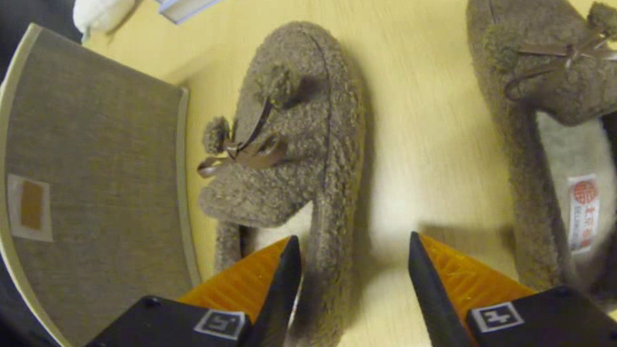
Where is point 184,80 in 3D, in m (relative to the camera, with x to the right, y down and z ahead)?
(-0.133, -0.104, 0.269)

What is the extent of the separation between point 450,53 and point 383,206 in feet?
0.43

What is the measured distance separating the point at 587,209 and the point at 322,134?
0.15 meters

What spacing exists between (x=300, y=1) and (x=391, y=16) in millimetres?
93

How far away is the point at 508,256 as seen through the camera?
5.81 inches

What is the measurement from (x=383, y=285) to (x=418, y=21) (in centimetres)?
22.2

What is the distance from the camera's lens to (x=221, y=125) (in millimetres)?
161

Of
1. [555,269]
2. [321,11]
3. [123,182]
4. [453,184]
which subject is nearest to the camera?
[555,269]

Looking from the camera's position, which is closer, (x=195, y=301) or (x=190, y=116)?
(x=195, y=301)

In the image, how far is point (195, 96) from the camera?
259 mm

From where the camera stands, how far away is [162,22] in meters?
0.31

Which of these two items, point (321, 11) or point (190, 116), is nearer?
point (321, 11)

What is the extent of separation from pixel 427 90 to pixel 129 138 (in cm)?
22.8

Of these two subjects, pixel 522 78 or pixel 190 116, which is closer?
pixel 522 78

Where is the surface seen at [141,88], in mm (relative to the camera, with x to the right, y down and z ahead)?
(-148, -76, 212)

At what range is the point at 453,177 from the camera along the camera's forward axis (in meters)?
0.17

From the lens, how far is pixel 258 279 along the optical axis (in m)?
0.11

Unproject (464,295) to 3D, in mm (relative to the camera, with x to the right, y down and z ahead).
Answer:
(51, 52, 84)

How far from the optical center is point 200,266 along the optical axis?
0.24 metres

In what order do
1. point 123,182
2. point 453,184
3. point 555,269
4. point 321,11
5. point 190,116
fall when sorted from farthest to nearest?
point 190,116 > point 321,11 > point 123,182 > point 453,184 > point 555,269

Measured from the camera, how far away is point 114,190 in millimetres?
180

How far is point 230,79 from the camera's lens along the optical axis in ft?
0.80
